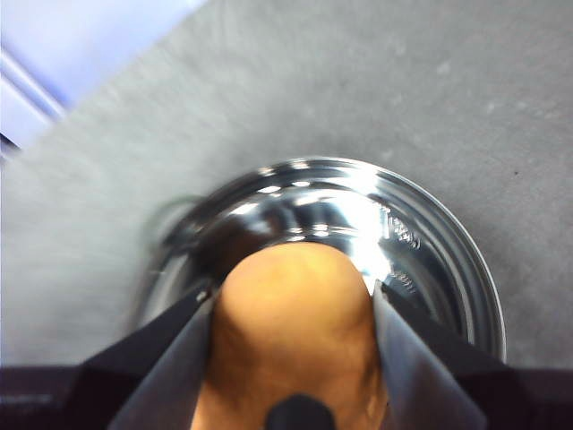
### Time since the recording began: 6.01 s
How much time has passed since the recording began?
6.01 seconds have passed since the recording began.

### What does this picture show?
A gripper holds a rounded orange-brown object above a shiny round metal container on a grey surface.

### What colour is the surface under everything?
Grey

### How far away from the viewer does point [558, 52] sit?
0.466 metres.

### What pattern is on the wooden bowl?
The bowl is metal, not wooden.

